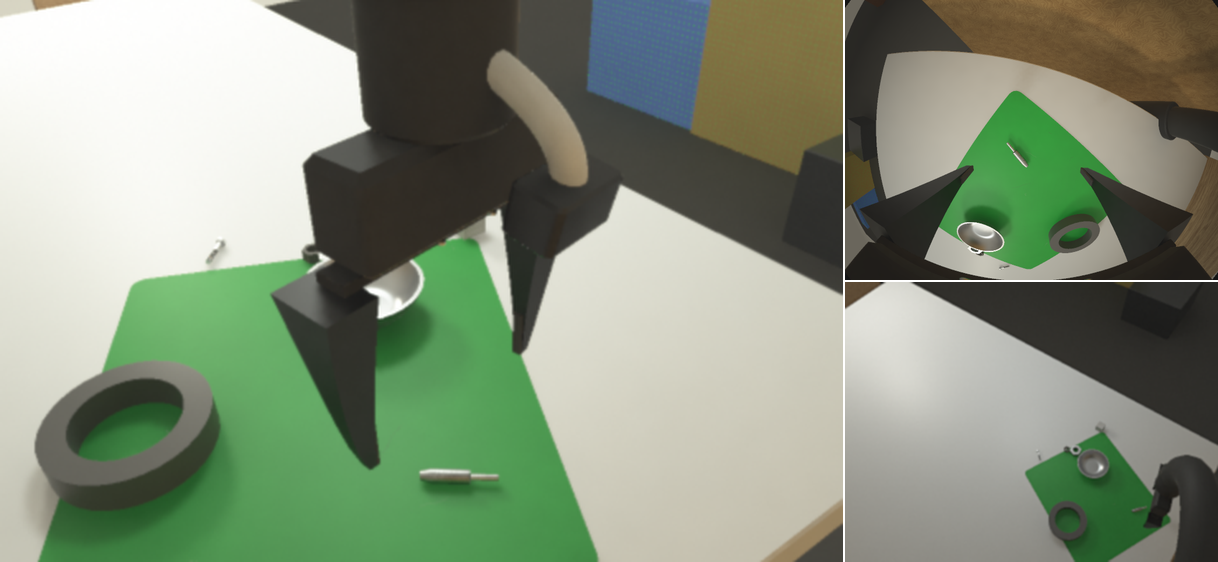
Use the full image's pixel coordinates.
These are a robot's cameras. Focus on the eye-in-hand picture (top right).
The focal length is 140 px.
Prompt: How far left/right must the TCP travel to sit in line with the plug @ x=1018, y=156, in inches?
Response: It comes to 0.5 inches to the left.

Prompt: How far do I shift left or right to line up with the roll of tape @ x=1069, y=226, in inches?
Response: 3.1 inches to the right, approximately.

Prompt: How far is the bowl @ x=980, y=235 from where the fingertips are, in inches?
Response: Close to 9.6 inches.

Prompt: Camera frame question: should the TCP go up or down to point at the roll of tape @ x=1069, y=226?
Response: Nudge it down.

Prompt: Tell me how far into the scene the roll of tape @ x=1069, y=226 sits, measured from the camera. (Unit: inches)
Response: The roll of tape @ x=1069, y=226 sits about 9.1 inches away.

